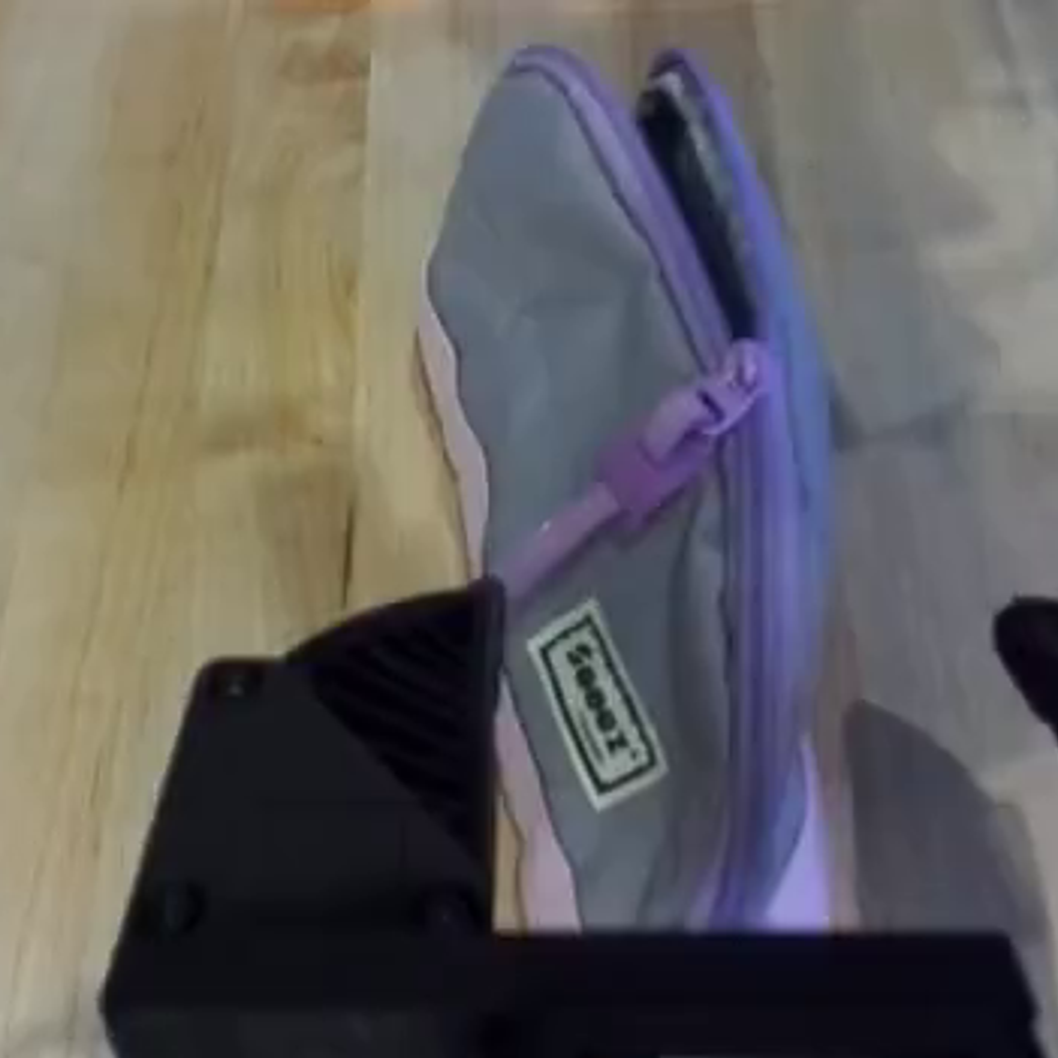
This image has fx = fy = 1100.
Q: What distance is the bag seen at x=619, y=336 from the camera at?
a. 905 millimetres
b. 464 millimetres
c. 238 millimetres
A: c. 238 millimetres
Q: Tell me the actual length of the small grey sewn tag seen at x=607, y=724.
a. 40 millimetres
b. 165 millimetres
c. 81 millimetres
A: a. 40 millimetres
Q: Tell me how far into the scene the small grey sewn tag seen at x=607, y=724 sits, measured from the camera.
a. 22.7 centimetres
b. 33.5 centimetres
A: a. 22.7 centimetres
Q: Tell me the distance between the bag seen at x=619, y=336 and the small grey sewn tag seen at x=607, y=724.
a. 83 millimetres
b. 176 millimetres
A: a. 83 millimetres
